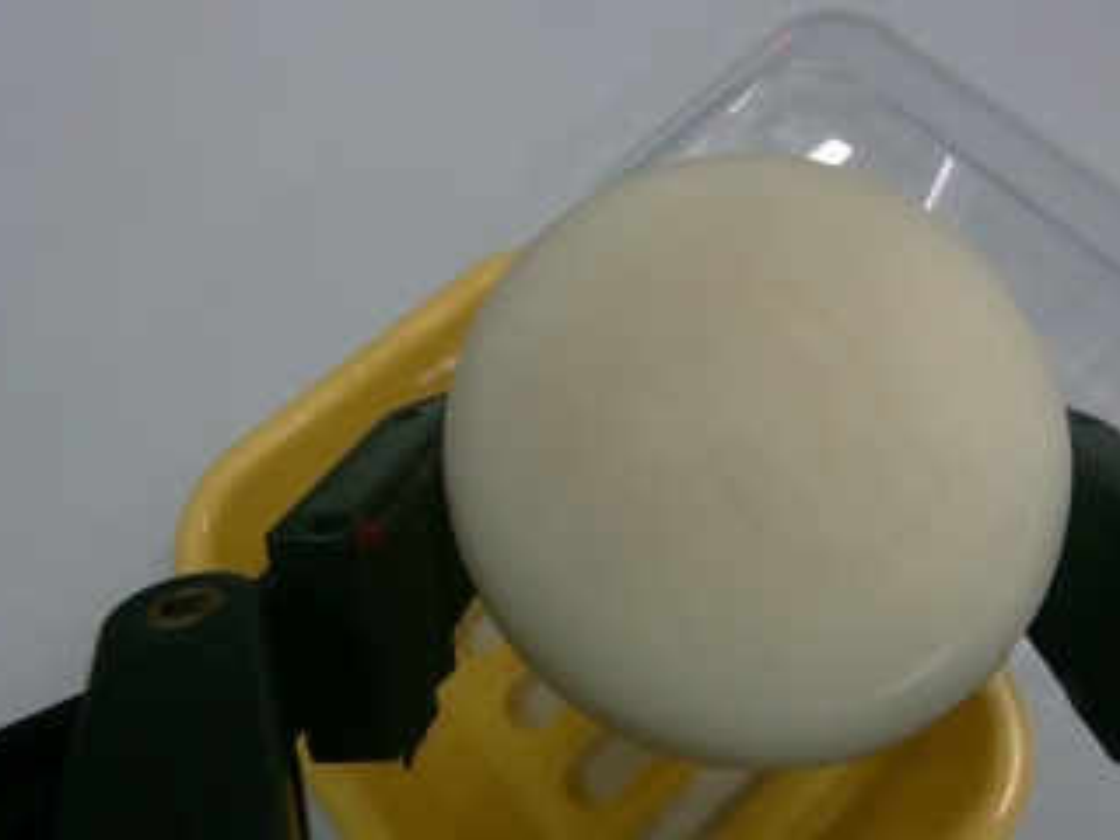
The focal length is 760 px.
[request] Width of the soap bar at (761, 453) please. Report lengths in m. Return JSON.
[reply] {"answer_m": 0.059}
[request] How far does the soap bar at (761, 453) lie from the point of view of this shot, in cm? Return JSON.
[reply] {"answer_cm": 6.8}
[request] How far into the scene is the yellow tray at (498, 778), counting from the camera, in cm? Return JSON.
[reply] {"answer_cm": 14.0}
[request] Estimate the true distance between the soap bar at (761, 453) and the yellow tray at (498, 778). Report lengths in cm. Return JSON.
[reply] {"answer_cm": 10.3}
